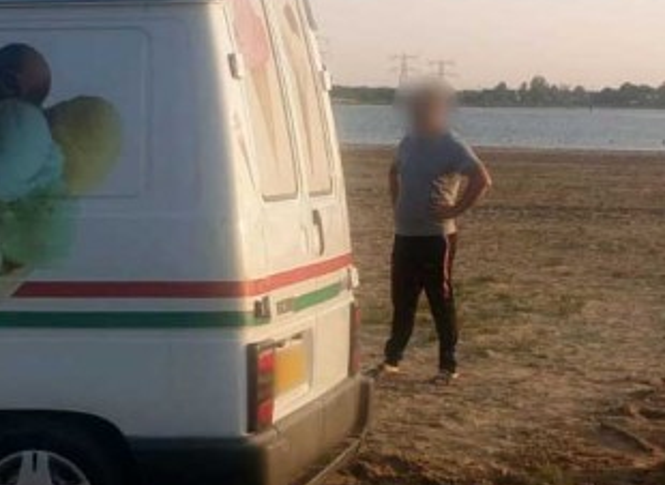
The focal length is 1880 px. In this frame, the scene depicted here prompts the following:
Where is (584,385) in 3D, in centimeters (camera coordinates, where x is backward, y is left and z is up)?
(-1097, -148, -84)

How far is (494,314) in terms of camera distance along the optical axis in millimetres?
14413

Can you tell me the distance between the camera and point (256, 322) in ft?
20.3

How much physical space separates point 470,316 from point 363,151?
4096 centimetres

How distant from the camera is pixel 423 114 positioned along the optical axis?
1105 centimetres

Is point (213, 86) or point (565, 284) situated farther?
point (565, 284)

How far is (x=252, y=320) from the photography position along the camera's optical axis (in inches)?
243

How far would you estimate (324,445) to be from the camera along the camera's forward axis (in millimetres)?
6931

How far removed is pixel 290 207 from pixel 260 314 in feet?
1.95

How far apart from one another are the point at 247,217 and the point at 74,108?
2.25 ft

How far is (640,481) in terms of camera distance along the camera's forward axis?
8.36 m

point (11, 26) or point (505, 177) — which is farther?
point (505, 177)

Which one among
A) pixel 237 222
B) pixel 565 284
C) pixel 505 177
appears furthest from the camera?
pixel 505 177

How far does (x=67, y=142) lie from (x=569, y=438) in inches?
156

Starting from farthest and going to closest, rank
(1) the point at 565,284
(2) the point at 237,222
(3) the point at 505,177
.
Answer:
(3) the point at 505,177 > (1) the point at 565,284 > (2) the point at 237,222

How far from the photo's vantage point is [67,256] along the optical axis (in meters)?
6.22

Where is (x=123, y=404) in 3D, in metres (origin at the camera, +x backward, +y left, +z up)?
(-6.24, 0.70, -0.54)

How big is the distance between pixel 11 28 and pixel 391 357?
5283mm

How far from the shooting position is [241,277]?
6.11 m

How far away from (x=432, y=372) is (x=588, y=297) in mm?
4772

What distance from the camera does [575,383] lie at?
11.0 meters

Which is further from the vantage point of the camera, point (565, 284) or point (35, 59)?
point (565, 284)

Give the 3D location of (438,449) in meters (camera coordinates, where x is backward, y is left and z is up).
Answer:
(-9.02, -0.51, -1.00)
